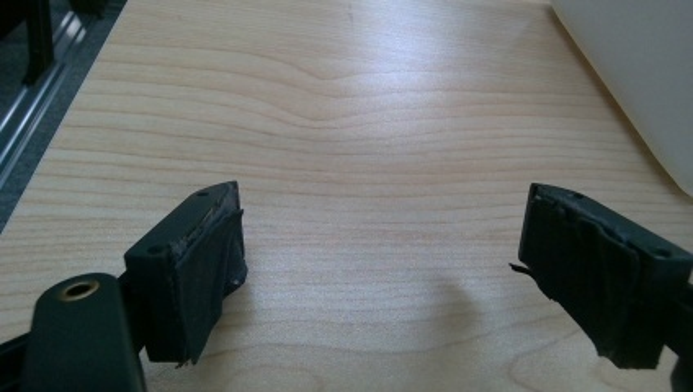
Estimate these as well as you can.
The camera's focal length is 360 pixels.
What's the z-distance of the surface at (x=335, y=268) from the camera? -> 10.8cm.
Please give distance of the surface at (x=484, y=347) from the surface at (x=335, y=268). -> 4.8cm.
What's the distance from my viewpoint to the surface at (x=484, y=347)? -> 10.2cm.
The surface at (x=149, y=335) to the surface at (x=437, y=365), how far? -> 7.2cm.
